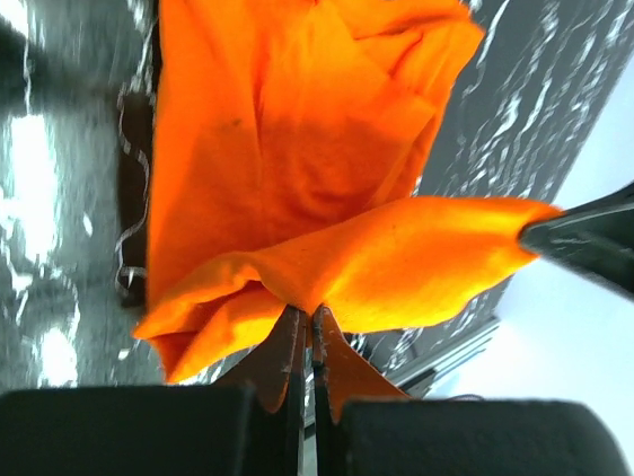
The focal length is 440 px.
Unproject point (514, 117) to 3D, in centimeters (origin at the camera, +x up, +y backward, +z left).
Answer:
(11.9, -43.9, -19.7)

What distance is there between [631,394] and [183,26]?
82.4 centimetres

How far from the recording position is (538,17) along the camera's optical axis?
1.226 feet

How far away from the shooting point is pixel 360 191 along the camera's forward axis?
0.968 feet

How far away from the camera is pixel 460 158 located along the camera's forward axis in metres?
0.411

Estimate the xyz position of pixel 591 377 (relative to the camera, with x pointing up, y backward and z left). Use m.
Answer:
(-0.235, -0.728, -0.464)

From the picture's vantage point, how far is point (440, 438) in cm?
3.1

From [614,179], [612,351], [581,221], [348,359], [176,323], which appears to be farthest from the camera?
[612,351]

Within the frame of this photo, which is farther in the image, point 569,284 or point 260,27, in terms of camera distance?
point 569,284

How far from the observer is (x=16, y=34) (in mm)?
157

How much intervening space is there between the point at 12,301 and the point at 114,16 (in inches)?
5.39

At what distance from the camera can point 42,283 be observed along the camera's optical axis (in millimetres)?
209

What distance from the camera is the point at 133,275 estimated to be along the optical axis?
0.792 feet

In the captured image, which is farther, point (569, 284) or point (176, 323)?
point (569, 284)

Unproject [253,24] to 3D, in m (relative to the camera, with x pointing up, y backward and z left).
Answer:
(0.099, -0.206, 0.030)

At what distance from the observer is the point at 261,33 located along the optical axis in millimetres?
210

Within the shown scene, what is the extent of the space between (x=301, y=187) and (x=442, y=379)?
2.051 feet

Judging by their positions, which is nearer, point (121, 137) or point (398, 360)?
point (121, 137)

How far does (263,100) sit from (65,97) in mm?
92

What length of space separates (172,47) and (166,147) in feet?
0.146

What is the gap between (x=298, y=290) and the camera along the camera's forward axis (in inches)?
5.80

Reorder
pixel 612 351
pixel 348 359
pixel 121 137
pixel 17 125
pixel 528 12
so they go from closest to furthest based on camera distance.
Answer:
pixel 348 359 < pixel 17 125 < pixel 121 137 < pixel 528 12 < pixel 612 351

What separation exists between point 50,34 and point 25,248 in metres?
0.093
